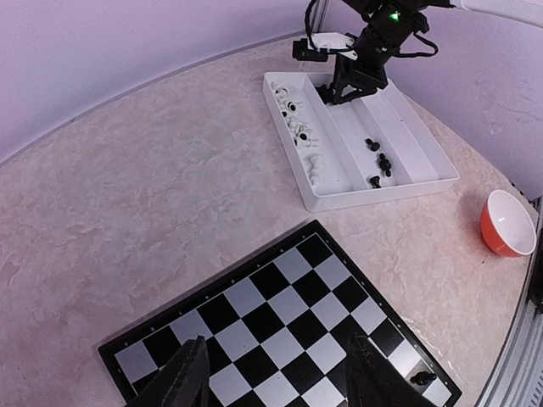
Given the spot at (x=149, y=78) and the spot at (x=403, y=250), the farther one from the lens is the spot at (x=149, y=78).
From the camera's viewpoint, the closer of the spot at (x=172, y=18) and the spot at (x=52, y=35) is the spot at (x=52, y=35).
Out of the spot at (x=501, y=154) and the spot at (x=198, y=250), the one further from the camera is the spot at (x=501, y=154).
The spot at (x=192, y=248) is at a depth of 13 inches.
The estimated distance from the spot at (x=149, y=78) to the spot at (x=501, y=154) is 31 inches.
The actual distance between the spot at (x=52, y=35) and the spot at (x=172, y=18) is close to 9 inches.
